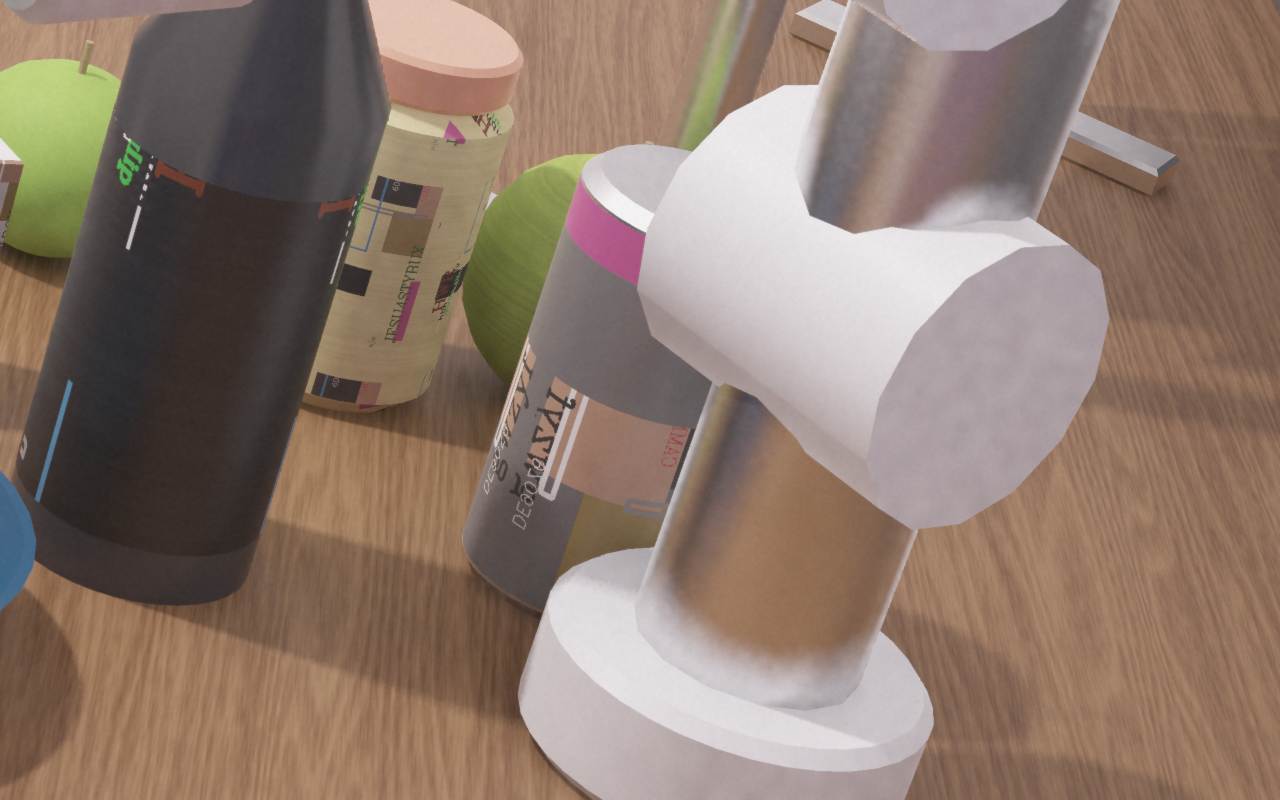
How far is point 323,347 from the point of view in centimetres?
118.9

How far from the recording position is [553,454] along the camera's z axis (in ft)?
3.630

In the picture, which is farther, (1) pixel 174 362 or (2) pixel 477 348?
(2) pixel 477 348

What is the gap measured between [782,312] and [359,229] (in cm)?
21.1

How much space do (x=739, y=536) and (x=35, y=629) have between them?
17.8cm

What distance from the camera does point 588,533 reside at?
1110mm

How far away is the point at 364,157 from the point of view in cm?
103.4

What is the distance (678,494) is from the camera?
1.052 m

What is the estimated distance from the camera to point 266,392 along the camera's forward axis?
1.050 metres

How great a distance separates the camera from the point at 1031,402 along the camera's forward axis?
1020 millimetres

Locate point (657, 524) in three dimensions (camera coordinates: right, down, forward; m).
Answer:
(0.005, 0.034, 1.111)

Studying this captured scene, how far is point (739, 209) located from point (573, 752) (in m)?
0.146

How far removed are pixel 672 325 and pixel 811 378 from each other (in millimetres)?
54

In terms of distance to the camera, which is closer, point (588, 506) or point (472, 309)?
point (588, 506)

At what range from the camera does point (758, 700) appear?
1043 mm

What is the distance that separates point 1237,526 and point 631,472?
305 millimetres

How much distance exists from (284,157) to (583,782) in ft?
0.573

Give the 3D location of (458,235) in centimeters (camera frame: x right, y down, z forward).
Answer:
(-5.2, -4.7, 118.9)

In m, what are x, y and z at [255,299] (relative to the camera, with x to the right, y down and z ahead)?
(-0.096, -0.025, 1.033)

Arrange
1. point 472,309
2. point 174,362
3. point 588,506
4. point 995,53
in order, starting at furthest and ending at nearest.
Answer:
point 472,309
point 588,506
point 174,362
point 995,53

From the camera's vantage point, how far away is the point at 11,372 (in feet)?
3.812

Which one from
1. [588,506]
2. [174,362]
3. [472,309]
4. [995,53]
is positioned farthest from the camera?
[472,309]

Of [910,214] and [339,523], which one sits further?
[339,523]
